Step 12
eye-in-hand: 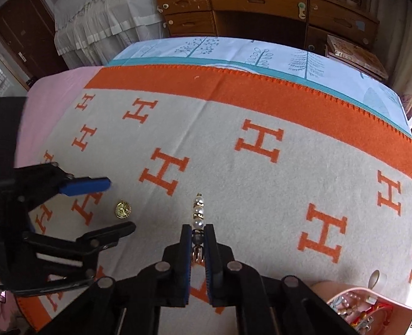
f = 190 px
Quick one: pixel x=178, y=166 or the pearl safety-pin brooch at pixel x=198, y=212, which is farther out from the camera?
pixel x=178, y=166
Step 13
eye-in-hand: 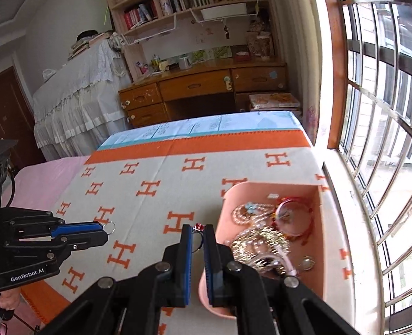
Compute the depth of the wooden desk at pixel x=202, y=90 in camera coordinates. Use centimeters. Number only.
112.9
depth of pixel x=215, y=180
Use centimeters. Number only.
34.2
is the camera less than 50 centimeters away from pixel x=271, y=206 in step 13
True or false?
True.
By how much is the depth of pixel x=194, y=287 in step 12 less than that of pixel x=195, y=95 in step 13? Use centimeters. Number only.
102.5
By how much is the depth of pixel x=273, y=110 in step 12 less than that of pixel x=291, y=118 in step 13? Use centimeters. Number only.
27.3
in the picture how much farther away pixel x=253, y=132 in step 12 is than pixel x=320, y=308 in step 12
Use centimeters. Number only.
15.2
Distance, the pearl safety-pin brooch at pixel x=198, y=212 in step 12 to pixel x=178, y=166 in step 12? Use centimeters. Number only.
7.4
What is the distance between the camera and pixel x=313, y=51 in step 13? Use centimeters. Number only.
48.5
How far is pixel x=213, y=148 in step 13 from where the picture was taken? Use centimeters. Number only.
42.6
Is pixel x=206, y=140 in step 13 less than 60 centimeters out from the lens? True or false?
True.
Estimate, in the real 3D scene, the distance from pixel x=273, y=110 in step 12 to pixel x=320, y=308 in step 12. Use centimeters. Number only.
20.5
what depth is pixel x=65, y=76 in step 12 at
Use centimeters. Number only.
77.0
